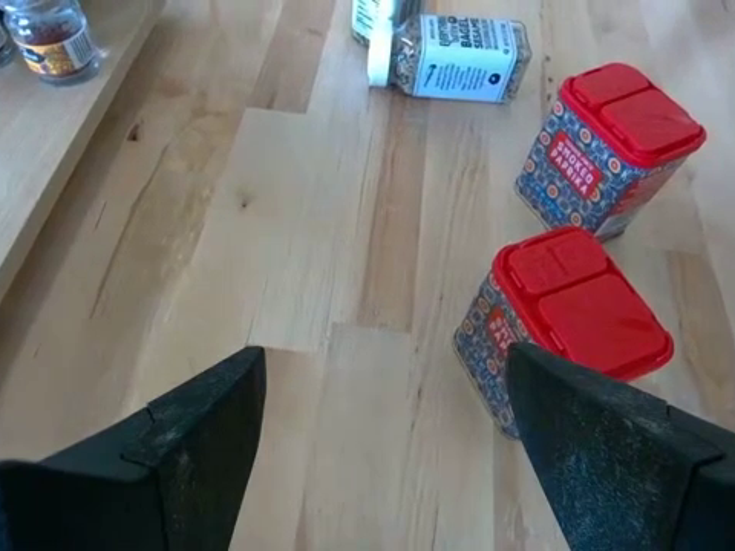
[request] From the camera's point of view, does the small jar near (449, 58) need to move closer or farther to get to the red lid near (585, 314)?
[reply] Closer
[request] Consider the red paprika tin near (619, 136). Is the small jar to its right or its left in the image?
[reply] Left
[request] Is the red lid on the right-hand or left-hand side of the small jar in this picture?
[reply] Right
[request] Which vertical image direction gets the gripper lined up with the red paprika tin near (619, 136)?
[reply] Up
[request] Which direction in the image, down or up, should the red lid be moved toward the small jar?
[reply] Up
